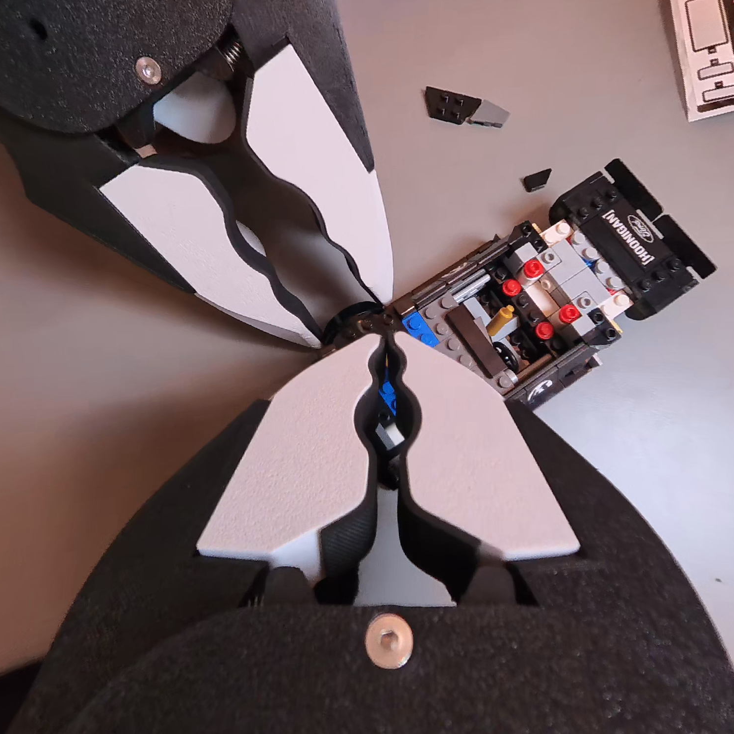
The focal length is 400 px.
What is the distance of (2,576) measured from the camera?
176 millimetres

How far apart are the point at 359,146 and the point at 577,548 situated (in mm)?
124

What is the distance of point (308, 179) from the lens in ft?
0.425

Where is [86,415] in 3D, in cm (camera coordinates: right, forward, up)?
(-12.5, 18.8, -2.1)

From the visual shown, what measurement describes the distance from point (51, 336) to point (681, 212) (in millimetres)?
314

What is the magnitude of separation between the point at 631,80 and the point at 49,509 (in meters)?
0.357

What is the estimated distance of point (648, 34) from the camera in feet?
0.697

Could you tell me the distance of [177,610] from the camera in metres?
0.058

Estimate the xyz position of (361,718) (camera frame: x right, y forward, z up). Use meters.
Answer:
(0.000, 0.044, -0.038)

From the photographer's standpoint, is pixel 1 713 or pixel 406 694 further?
pixel 1 713

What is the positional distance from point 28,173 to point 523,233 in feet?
0.560

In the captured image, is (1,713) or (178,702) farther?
(1,713)

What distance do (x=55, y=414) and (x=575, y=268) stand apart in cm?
23.9

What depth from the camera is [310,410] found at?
94mm

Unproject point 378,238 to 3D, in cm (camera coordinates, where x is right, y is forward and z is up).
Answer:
(0.5, 14.6, 4.8)

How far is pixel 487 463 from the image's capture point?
7.8cm

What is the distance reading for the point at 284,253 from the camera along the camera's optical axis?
198mm

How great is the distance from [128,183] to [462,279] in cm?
12.2

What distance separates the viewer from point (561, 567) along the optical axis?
0.060 meters

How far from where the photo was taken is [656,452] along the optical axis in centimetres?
17.1

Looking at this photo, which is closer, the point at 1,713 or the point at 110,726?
the point at 110,726
